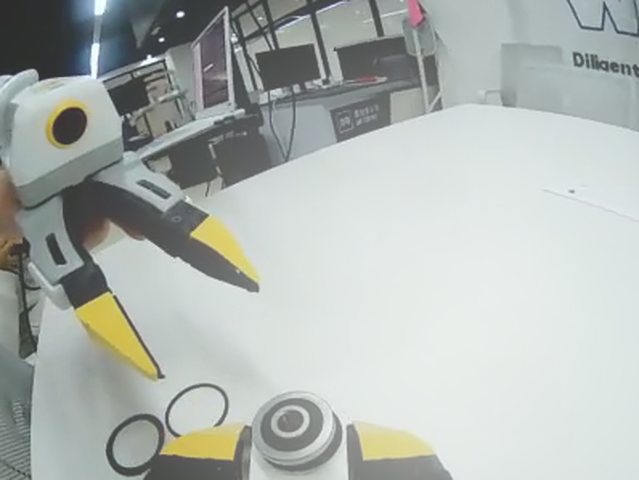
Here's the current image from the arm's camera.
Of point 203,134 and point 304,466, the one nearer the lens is point 304,466.
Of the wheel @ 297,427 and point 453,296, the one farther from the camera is point 453,296.
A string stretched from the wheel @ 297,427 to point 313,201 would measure 32.5 cm.
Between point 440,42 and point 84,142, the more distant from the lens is point 440,42.
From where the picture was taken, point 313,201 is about 43.8 cm away.
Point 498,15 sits 169.6 cm from the camera.
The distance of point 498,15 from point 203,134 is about 223.8 cm.
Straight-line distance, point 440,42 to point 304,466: 266.0 cm.
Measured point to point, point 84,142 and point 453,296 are 26.1 cm apart.
